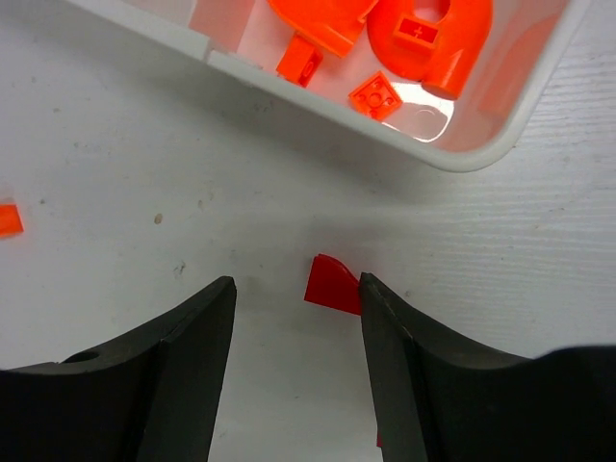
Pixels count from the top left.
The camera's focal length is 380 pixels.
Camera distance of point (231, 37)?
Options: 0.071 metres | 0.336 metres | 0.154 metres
0.154 metres
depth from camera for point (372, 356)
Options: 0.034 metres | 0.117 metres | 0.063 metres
0.117 metres
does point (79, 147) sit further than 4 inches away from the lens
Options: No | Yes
Yes
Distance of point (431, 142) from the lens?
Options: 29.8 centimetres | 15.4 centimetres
15.4 centimetres
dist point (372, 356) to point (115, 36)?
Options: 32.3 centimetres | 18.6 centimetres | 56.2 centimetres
18.6 centimetres
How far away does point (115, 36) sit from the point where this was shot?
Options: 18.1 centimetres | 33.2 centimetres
18.1 centimetres
